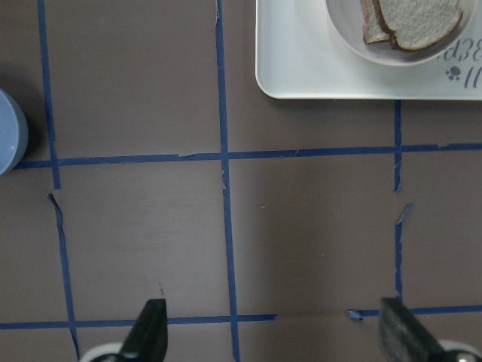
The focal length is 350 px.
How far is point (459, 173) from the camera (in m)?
0.476
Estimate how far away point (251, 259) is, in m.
0.506
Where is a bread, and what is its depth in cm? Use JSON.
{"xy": [417, 24], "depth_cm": 43.6}
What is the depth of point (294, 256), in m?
0.503
